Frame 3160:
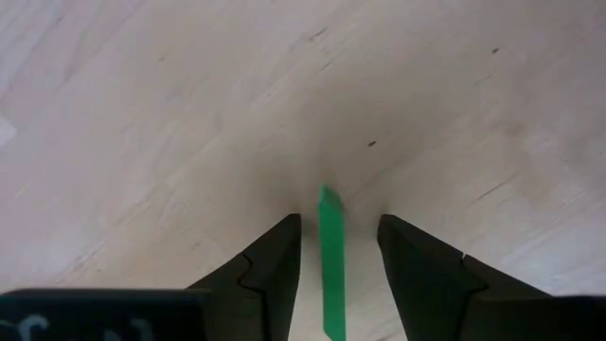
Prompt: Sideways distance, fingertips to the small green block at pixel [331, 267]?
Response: Left by 0.1 centimetres

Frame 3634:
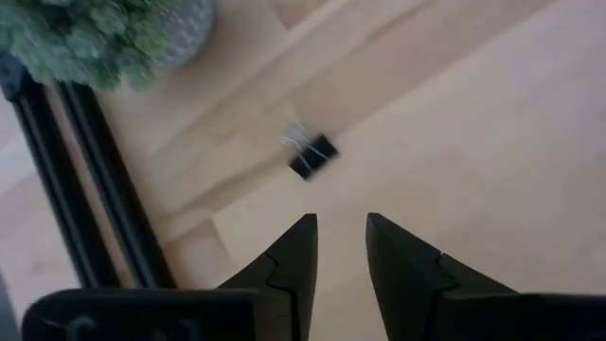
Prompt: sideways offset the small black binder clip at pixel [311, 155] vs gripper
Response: Left by 0.6 centimetres

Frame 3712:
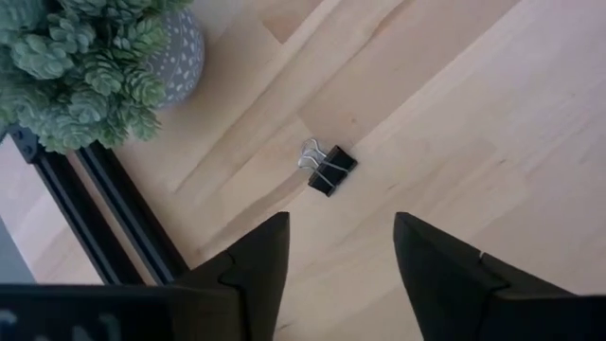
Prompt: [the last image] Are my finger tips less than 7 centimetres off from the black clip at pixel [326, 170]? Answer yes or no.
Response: No

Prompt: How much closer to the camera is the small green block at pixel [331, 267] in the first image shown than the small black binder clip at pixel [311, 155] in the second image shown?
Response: 11.5 centimetres

